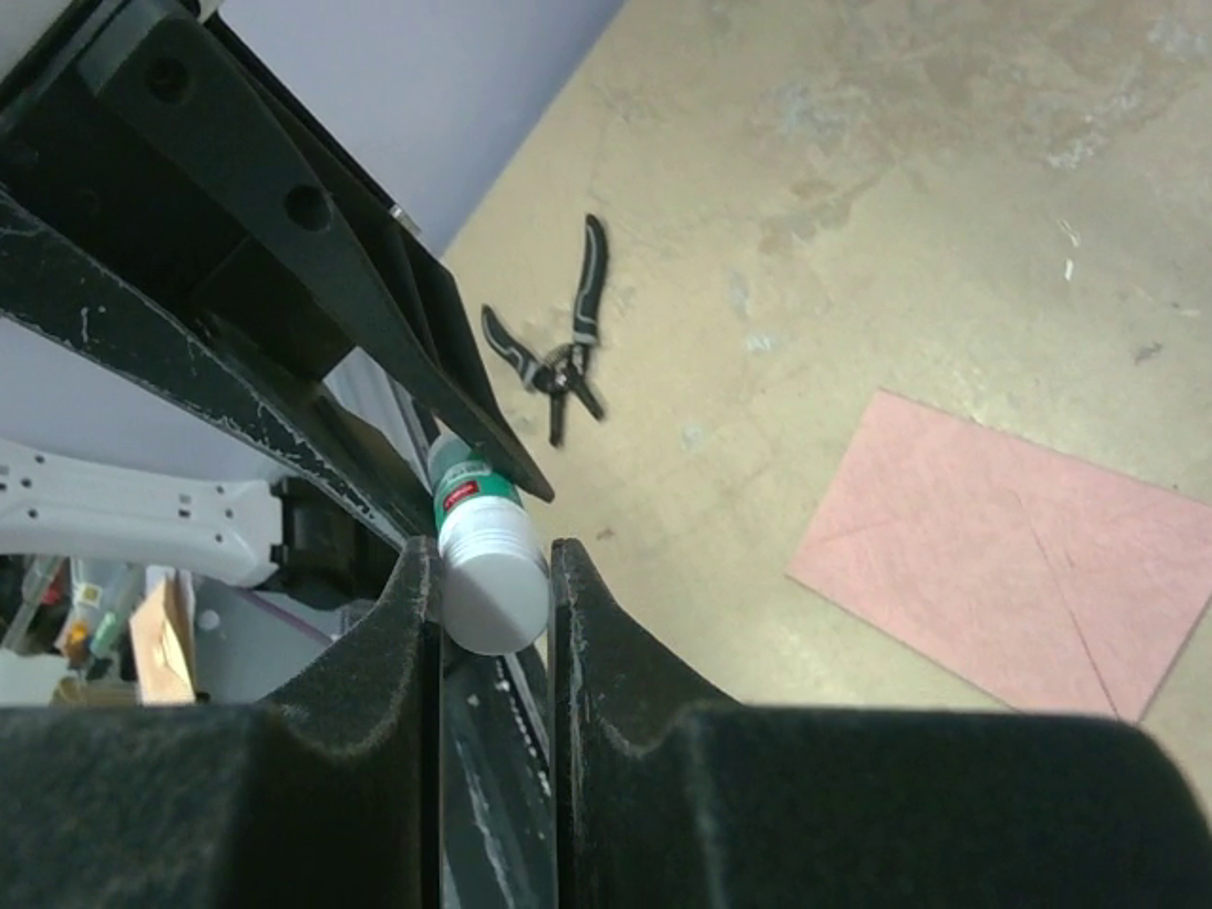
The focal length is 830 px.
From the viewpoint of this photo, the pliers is 0.610 metres away.
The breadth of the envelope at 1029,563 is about 0.109 metres.
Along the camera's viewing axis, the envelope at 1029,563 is 0.366 metres out.
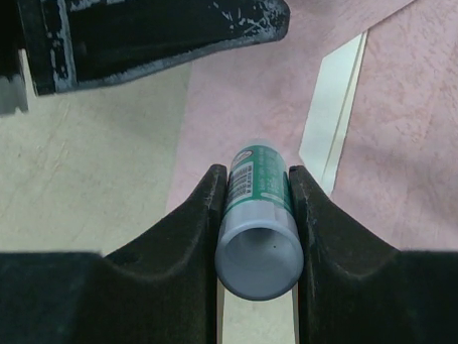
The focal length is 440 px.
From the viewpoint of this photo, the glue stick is 0.103 metres away.
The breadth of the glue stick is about 0.017 metres.
